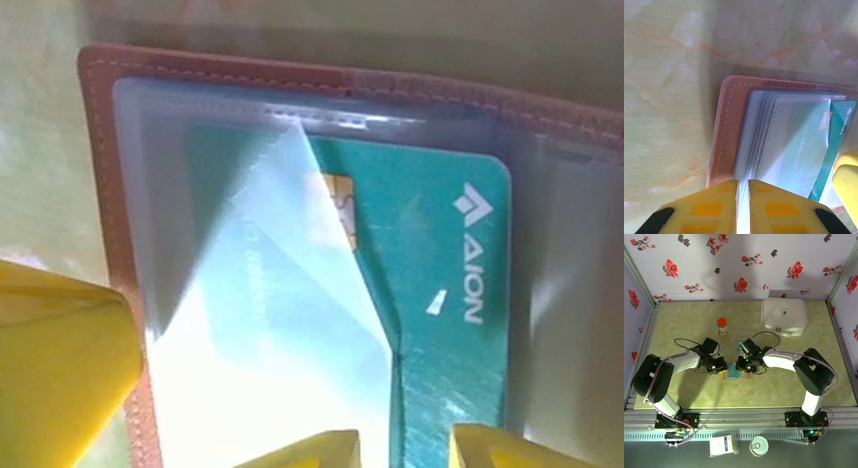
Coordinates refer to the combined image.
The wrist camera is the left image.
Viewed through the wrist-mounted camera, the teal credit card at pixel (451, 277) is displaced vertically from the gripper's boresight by 2 centimetres up.
